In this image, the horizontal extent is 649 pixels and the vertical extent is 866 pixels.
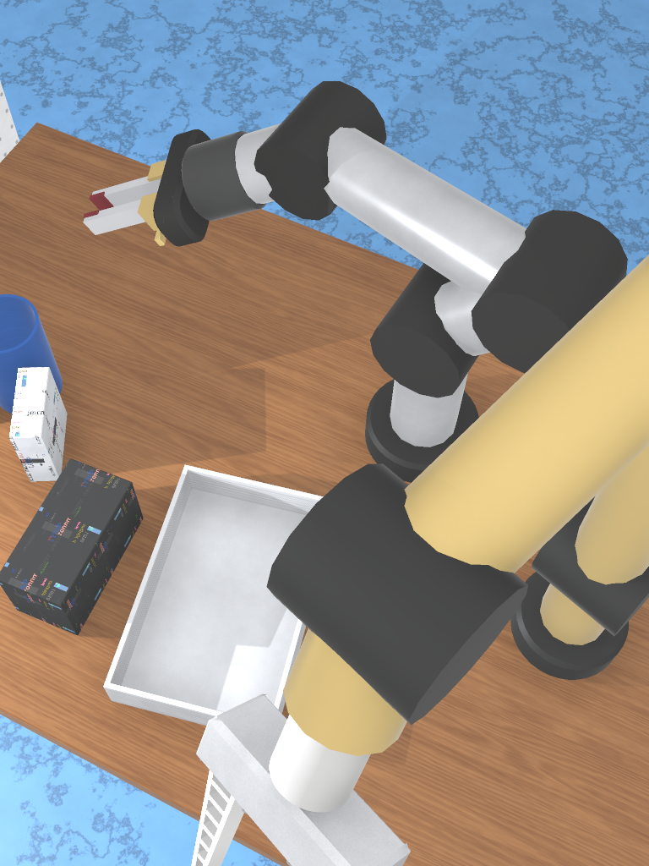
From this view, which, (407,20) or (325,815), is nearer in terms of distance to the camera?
(325,815)

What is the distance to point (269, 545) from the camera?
0.95 metres

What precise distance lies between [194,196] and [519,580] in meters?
0.62

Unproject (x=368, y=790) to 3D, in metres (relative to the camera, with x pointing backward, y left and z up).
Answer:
(-0.848, -0.036, -0.293)

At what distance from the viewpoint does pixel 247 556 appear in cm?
95.0

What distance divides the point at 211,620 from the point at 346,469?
197 millimetres

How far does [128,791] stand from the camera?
58.21 inches

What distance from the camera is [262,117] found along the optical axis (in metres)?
2.18

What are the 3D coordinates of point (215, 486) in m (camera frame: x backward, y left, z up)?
(-0.968, 0.102, -0.050)

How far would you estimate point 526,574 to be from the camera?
947mm

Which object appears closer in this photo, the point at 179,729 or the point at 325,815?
the point at 325,815

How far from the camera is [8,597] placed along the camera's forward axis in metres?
0.90

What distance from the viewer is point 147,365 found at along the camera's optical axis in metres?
1.06

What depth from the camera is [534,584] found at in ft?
2.97

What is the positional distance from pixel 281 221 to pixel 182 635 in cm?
49.0

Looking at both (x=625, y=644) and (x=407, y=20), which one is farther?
(x=407, y=20)

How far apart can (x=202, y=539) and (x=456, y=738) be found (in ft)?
0.94
